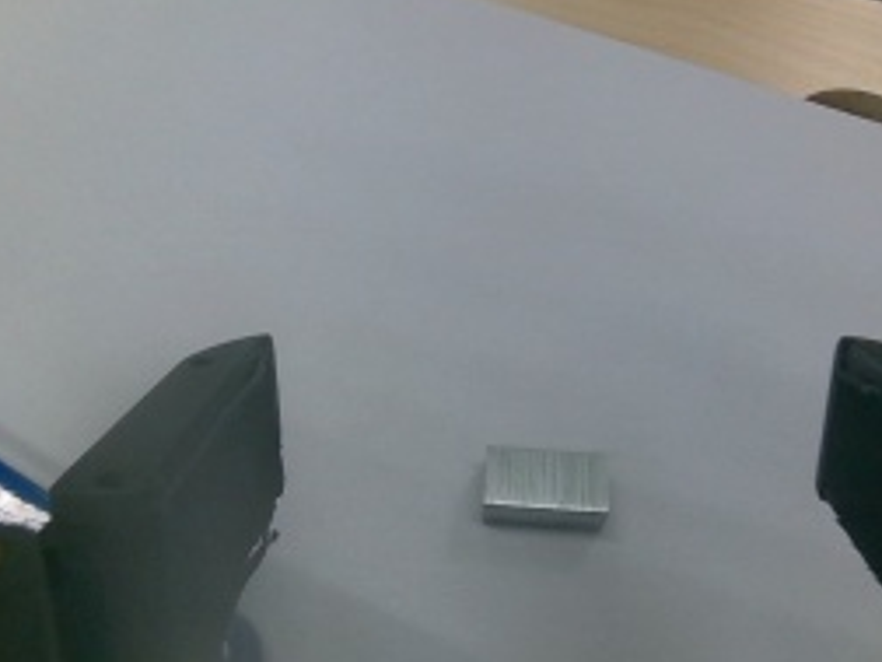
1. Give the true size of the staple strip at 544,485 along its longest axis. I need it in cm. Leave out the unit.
2.4
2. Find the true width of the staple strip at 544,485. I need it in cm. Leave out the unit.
1.5
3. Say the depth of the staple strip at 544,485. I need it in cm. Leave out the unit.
14.6
